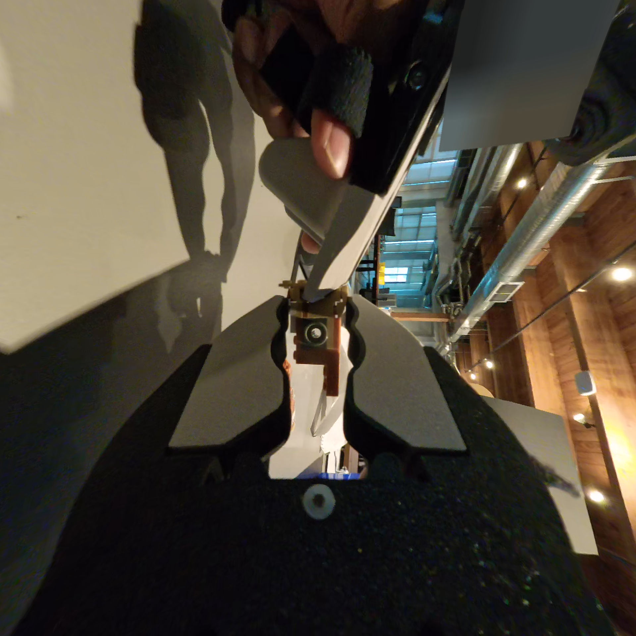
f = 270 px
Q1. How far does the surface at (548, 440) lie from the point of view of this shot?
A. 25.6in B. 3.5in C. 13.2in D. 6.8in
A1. A. 25.6in

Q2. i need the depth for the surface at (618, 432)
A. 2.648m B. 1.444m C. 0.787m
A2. A. 2.648m

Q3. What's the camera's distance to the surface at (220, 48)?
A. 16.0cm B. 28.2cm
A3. A. 16.0cm

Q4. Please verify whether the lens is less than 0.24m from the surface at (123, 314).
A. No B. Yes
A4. B. Yes

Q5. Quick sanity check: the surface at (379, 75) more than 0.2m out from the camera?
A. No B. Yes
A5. A. No

